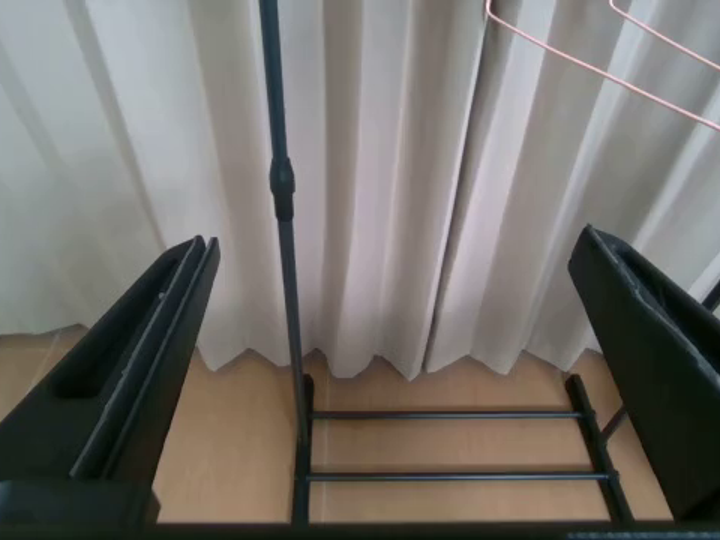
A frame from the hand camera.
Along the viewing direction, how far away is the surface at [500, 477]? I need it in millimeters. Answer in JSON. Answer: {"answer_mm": 1238}
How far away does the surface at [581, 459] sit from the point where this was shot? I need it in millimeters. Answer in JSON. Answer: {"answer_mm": 1282}
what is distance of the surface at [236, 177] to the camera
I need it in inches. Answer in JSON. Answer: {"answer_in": 39.8}
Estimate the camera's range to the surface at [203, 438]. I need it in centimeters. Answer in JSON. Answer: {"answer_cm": 130.9}
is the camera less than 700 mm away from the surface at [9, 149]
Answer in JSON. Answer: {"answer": false}
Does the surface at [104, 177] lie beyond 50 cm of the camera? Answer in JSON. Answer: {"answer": true}
